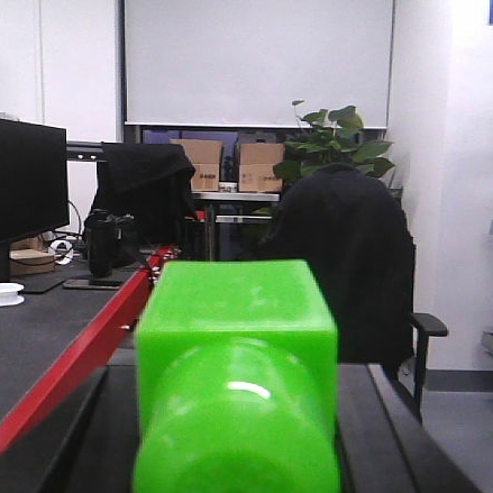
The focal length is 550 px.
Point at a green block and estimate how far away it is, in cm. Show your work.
Position in the image: (235, 327)
Edge pixels: (138, 399), (336, 399)
Size in the image = 336 - 138 = 198 px
Actual size ≈ 3.1 cm
Depth = focal length × actual size / size in the image = 550 × 3.1 / 198 = 8.6 cm
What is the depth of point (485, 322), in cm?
273.3
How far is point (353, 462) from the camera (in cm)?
8.2
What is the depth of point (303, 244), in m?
2.03
